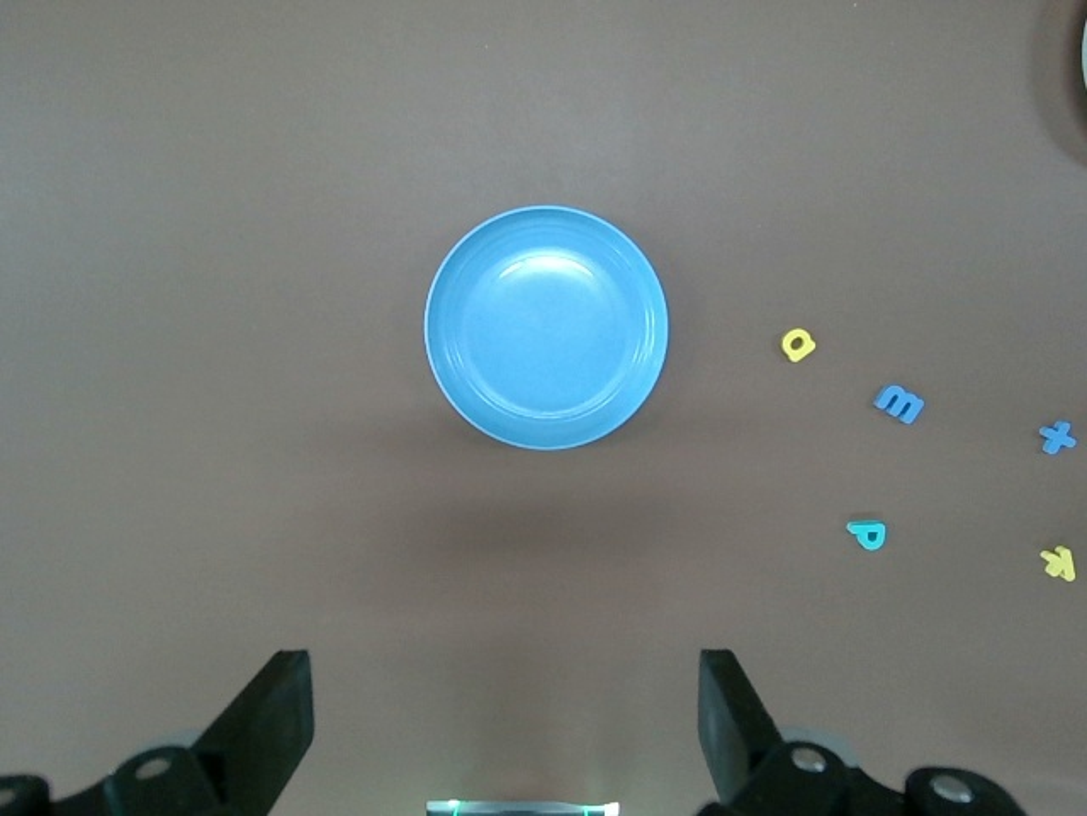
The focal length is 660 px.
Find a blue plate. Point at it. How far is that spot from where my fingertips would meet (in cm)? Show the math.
Where the fingertips would meet: pixel (507, 664), depth ≈ 16.4 cm
Blue plate: pixel (546, 322), depth ≈ 55.1 cm
Forward = object depth - fingertip depth = 55.1 - 16.4 = 38.7 cm
Right of the fingertips ≈ 0.8 cm
Down from the fingertips ≈ -14.0 cm
Straight-line distance = √(forward² + right² + down²) = √(38.7² + 0.8² + (-14.0)²) = 41.2 cm
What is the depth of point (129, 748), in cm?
65.2
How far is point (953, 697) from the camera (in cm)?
63.2
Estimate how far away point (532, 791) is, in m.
0.66
